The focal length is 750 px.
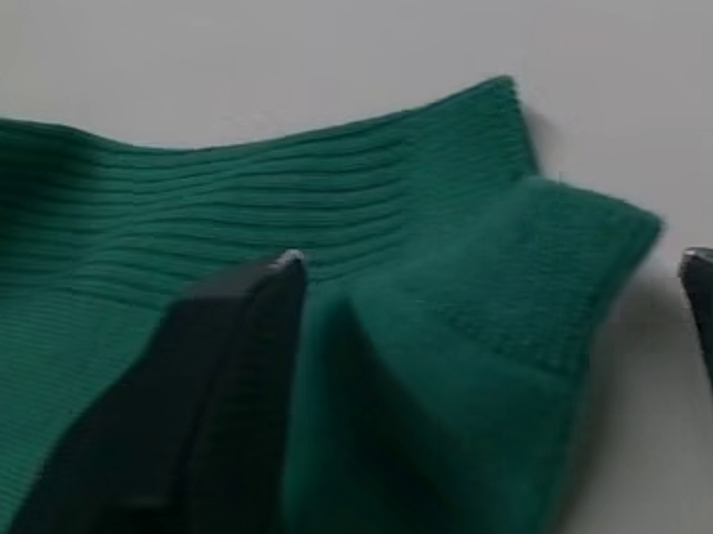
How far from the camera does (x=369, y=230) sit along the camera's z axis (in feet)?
0.394

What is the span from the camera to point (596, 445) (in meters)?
0.091

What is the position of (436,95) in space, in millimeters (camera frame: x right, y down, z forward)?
(14, -30, 130)

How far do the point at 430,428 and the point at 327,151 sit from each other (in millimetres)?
54

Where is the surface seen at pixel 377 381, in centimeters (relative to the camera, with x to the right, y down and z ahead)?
(0.3, 1.5, 9.9)

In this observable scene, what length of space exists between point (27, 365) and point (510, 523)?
0.282 ft

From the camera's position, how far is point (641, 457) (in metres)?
0.089

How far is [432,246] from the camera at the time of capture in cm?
11.2

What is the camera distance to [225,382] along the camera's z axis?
6.9cm

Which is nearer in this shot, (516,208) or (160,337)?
(160,337)

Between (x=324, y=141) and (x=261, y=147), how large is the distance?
1.2 cm

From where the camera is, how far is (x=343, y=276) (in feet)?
0.387

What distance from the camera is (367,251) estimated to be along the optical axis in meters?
0.119

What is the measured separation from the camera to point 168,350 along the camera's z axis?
7.3 cm

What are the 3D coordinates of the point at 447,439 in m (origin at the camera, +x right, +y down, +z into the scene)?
(0.011, 0.021, 0.093)

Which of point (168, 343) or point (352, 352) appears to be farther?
point (352, 352)

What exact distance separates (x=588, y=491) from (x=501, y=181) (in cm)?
5.0

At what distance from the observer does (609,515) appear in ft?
0.286

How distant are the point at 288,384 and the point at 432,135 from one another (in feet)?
0.188

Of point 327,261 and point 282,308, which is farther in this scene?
point 327,261

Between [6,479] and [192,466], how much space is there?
71mm
